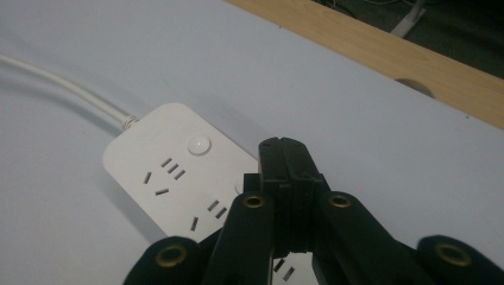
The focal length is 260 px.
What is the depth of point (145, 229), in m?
0.170
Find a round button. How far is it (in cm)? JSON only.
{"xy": [199, 145], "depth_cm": 16.7}
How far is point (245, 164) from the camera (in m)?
0.162
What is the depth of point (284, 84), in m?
0.239
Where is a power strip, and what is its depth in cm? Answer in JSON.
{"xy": [175, 163], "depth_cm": 16.1}
